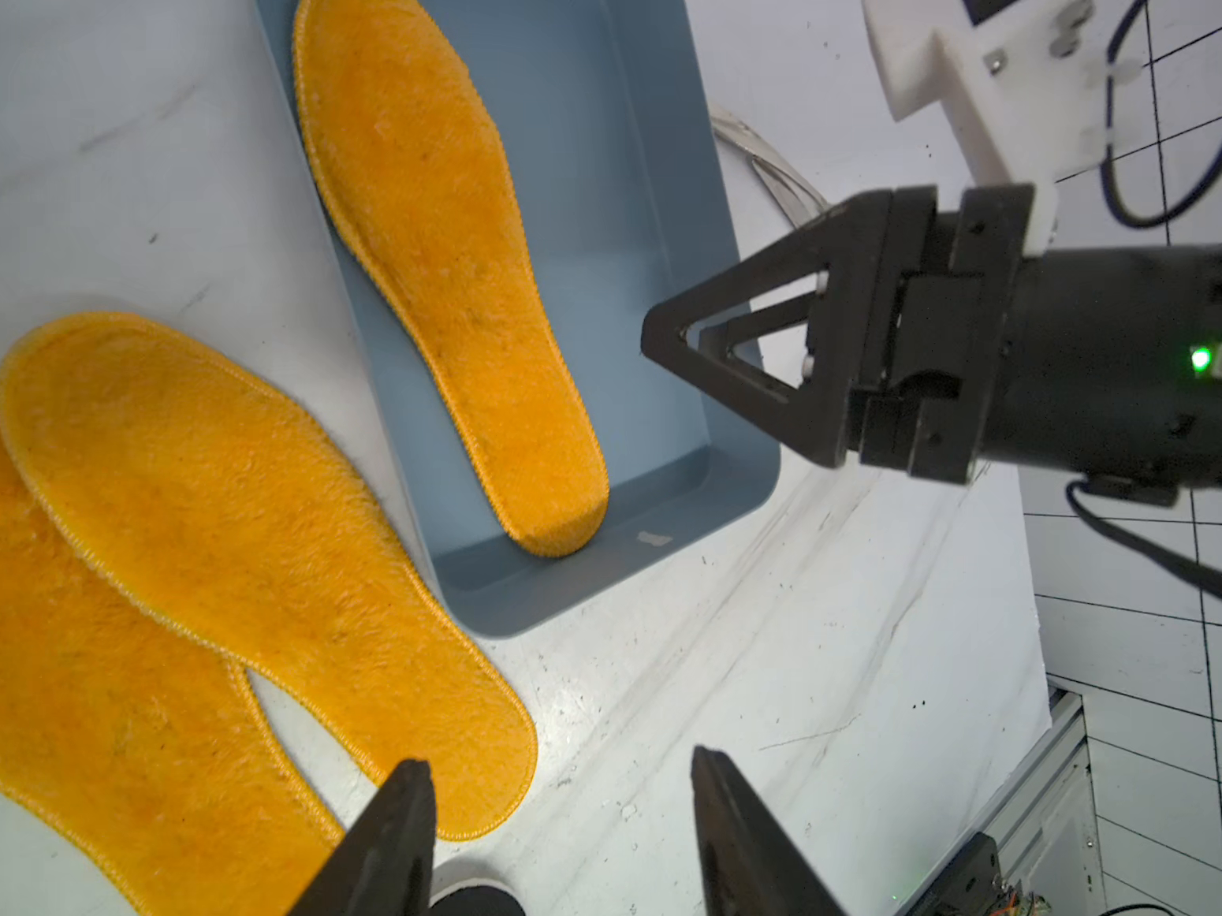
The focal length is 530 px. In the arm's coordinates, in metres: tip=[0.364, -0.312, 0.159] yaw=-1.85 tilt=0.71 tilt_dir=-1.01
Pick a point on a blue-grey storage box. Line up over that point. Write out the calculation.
Blue-grey storage box: pixel (584, 70)
Where the gripper would land: (378, 621)
Gap right in the picture: about 0.096 m
Gap up in the picture: about 0.243 m
Picture right, in the arm's axes = (cos(yaw), sin(yaw)) = (cos(-1.85), sin(-1.85)) = (-0.276, -0.961)
Picture up, in the arm's axes = (-sin(yaw), cos(yaw)) = (0.961, -0.276)
Move = gap right * picture right + gap up * picture up = 0.096 * (-0.276, -0.961) + 0.243 * (0.961, -0.276) = (0.207, -0.159) m
New position = tip + move = (0.364, -0.312) + (0.207, -0.159) = (0.571, -0.471) m
Length of the move = sqrt(0.207^2 + (-0.159)^2) = 0.261 m
Lined up to begin with (within 0.02 m)? 0.261 >= 0.02, so no
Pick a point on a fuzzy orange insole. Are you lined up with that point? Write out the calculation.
Fuzzy orange insole: pixel (106, 720)
Where the gripper would land: (378, 621)
Gap right in the picture: about -0.085 m
Gap up in the picture: about -0.021 m
Picture right, in the arm's axes = (cos(yaw), sin(yaw)) = (cos(-1.85), sin(-1.85)) = (-0.276, -0.961)
Picture up, in the arm's axes = (-sin(yaw), cos(yaw)) = (0.961, -0.276)
Move = gap right * picture right + gap up * picture up = -0.085 * (-0.276, -0.961) + (-0.021) * (0.961, -0.276) = (0.003, 0.087) m
New position = tip + move = (0.364, -0.312) + (0.003, 0.087) = (0.367, -0.225) m
Length of the move = sqrt(0.003^2 + 0.087^2) = 0.087 m
Lined up (within 0.02 m)? 0.087 >= 0.02, so no
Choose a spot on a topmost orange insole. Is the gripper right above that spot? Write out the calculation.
Topmost orange insole: pixel (400, 135)
Where the gripper would land: (378, 621)
Gap right in the picture: about 0.005 m
Gap up in the picture: about 0.179 m
Picture right, in the arm's axes = (cos(yaw), sin(yaw)) = (cos(-1.85), sin(-1.85)) = (-0.276, -0.961)
Picture up, in the arm's axes = (-sin(yaw), cos(yaw)) = (0.961, -0.276)
Move = gap right * picture right + gap up * picture up = 0.005 * (-0.276, -0.961) + 0.179 * (0.961, -0.276) = (0.171, -0.054) m
New position = tip + move = (0.364, -0.312) + (0.171, -0.054) = (0.535, -0.366) m
Length of the move = sqrt(0.171^2 + (-0.054)^2) = 0.179 m
Lined up (within 0.02 m)? 0.179 >= 0.02, so no
